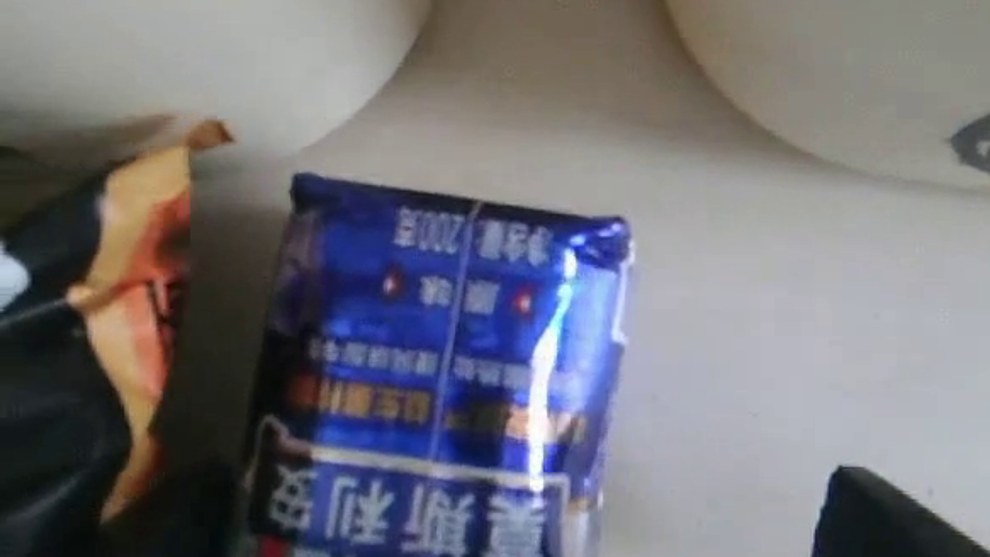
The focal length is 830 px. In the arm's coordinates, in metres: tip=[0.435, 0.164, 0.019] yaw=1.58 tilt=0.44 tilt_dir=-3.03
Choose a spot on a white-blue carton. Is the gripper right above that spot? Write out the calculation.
White-blue carton: pixel (433, 371)
Spot straight below the gripper: (535, 521)
Offset right in the image: about -0.012 m
Offset up in the image: about 0.021 m
Image right, in the arm's axes = (cos(yaw), sin(yaw)) = (cos(1.58), sin(1.58)) = (-0.009, 1.000)
Image up, in the arm's axes = (-sin(yaw), cos(yaw)) = (-1.000, -0.009)
Move = offset right * image right + offset up * image up = -0.012 * (-0.009, 1.000) + 0.021 * (-1.000, -0.009) = (-0.021, -0.012) m
Target = tip + move = (0.435, 0.164) + (-0.021, -0.012) = (0.414, 0.152) m
Length of the move = sqrt((-0.021)^2 + (-0.012)^2) = 0.024 m
Lined up (within 0.02 m)? 0.024 >= 0.02, so no
